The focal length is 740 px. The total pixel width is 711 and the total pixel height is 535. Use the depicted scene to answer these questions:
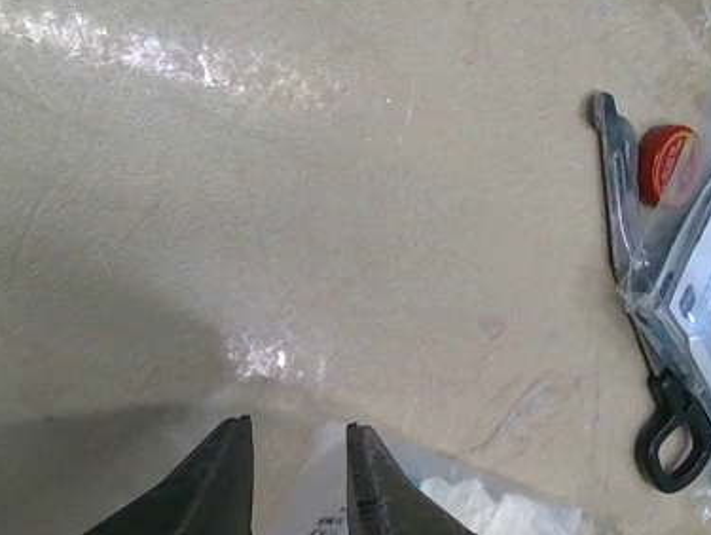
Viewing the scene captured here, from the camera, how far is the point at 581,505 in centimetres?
24.4

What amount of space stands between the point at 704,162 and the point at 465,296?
10.3 centimetres

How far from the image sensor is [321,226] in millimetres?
174

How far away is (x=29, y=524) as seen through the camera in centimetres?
14.6

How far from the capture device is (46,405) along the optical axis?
0.145 meters

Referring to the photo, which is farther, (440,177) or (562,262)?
(562,262)

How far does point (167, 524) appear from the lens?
89 mm

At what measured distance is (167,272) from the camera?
15.5 centimetres

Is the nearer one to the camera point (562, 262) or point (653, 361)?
point (562, 262)

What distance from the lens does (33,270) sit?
14.0 centimetres

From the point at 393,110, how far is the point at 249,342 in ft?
0.213

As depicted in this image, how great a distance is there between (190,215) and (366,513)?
83mm

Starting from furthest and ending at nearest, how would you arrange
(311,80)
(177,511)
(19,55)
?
(311,80), (19,55), (177,511)

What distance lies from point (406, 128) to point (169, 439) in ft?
0.302

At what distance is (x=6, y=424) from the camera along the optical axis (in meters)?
0.141

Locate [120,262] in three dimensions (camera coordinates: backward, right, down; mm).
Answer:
(-149, -48, -1)

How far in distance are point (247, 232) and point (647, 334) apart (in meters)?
0.143

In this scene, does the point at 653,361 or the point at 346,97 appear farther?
the point at 653,361

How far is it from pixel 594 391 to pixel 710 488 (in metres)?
0.089

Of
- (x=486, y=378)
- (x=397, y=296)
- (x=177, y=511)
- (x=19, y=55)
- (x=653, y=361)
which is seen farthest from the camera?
(x=653, y=361)

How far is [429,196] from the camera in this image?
189 mm

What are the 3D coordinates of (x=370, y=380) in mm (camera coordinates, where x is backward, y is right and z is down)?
(-188, 4, 29)

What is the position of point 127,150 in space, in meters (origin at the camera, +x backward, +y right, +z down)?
(-0.147, -0.045, -0.023)
